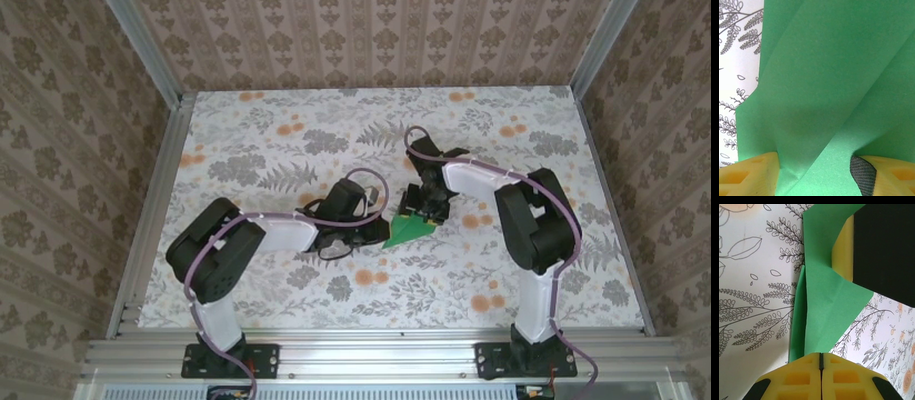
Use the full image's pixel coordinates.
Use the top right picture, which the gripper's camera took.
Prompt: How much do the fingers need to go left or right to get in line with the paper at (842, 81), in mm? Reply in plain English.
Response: Something like 9 millimeters to the right.

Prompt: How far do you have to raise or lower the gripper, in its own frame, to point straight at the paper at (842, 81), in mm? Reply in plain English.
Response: 49 millimeters up relative to the gripper axis.

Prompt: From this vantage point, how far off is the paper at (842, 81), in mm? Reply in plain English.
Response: I'd estimate 68 millimeters.

